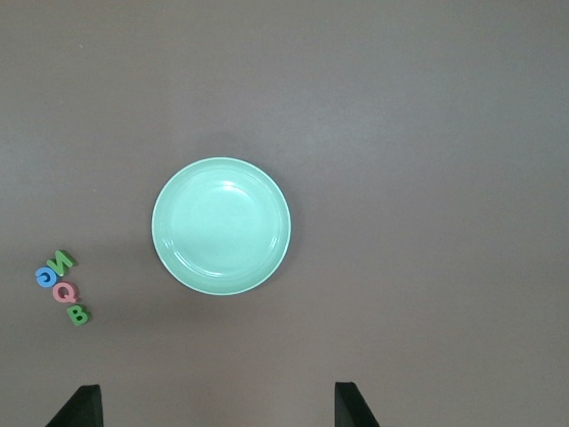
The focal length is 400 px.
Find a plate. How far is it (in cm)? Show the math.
Pixel: (220, 220)
Endpoints: (152, 226), (290, 226)
Size in pixels = 290 - 152 = 138 px
Real size ≈ 19.8 cm
Distance = focal length · real size / size in pixels = 400 · 19.8 / 138 = 57.4 cm
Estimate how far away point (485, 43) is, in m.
0.54
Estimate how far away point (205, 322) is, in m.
0.61
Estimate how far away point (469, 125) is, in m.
0.56
